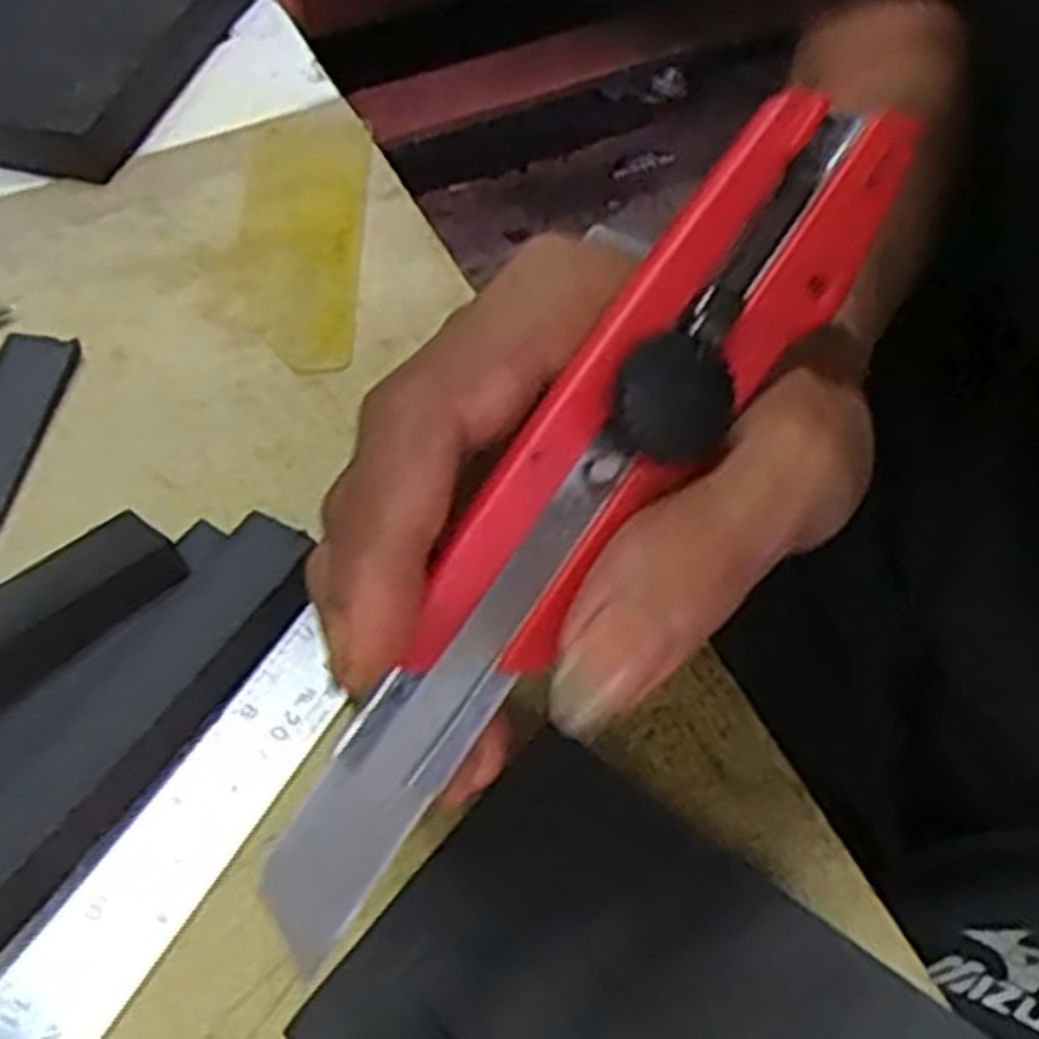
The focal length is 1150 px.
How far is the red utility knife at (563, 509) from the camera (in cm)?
19.2
